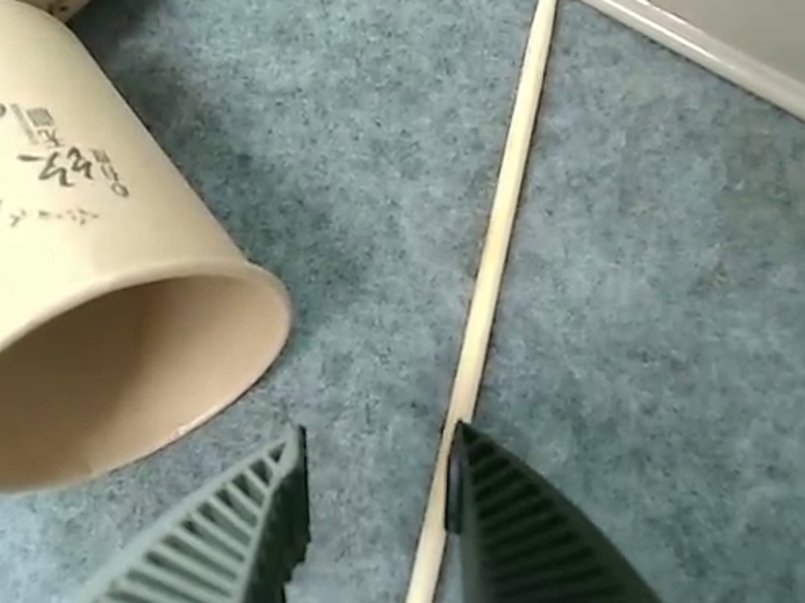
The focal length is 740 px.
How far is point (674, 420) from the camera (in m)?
0.15
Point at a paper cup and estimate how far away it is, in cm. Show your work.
Location: (159, 316)
Edge pixels: (36, 10), (117, 464)
Span in pixels = √((117 - 36)² + (464 - 10)²) = 461 px
Physical span ≈ 9.1 cm
Distance from the camera = focal length × physical span / span in pixels = 740 × 9.1 / 461 = 14.6 cm
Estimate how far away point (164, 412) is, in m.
0.16
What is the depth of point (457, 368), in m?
0.15
